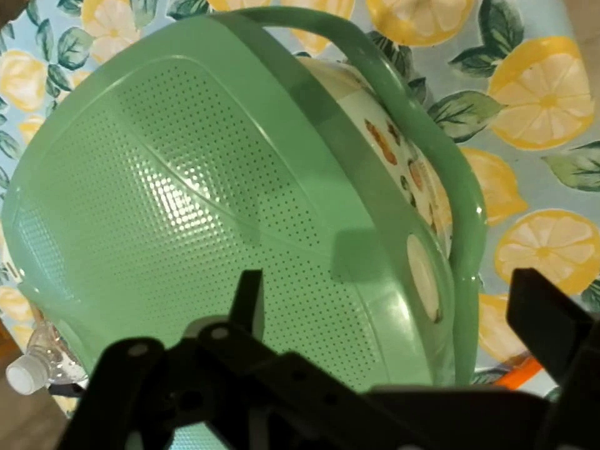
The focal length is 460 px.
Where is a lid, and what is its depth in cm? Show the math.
Pixel: (26, 370)
Opposite edges: (16, 359), (37, 389)
Apparent size = sqrt((37 - 16)^2 + (389 - 359)^2) = 37 px
True size ≈ 2.9 cm
Depth = focal length * true size / apparent size = 460 * 2.9 / 37 = 36.1 cm
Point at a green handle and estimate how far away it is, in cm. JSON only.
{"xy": [312, 20], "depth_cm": 26.2}
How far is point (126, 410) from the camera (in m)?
0.088
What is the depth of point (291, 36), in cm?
38.4
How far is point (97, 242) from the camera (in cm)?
22.5
